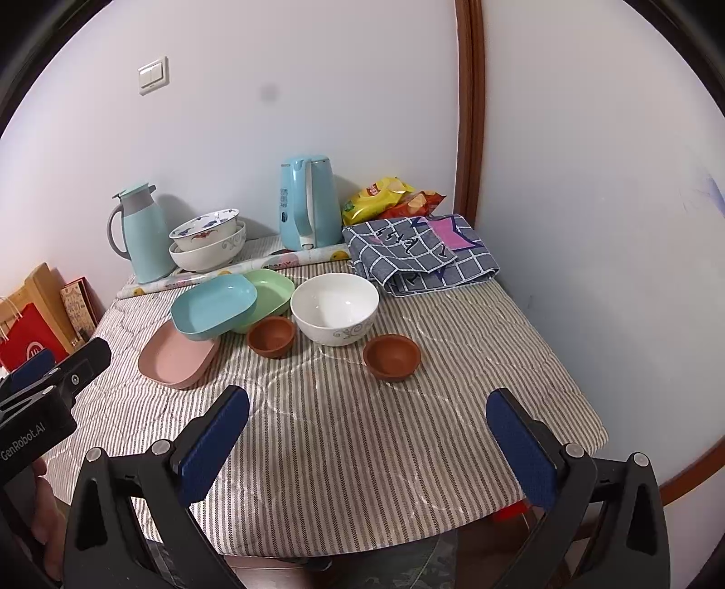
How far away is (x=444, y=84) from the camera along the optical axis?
21.08 inches

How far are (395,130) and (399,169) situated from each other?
0.109 metres

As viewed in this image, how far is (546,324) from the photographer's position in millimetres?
521

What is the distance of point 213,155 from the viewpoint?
53.5 cm

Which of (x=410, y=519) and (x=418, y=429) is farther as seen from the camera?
(x=418, y=429)

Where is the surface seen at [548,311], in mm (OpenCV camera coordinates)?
(386, 5, 512)

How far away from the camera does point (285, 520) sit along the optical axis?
21.0 centimetres

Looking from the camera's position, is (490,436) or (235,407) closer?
(235,407)

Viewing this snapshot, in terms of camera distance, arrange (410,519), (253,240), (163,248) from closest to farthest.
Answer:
1. (410,519)
2. (163,248)
3. (253,240)

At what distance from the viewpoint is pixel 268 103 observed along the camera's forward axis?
0.497 meters

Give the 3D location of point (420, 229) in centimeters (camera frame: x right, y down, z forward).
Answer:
(10.5, -16.1, 53.8)

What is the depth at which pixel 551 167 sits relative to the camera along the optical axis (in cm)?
40.3

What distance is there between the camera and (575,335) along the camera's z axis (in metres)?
0.433

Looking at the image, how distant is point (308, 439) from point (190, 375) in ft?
0.598

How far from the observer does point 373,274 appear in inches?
18.21

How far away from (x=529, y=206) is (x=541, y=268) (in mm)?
138

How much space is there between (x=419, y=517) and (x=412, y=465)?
59mm
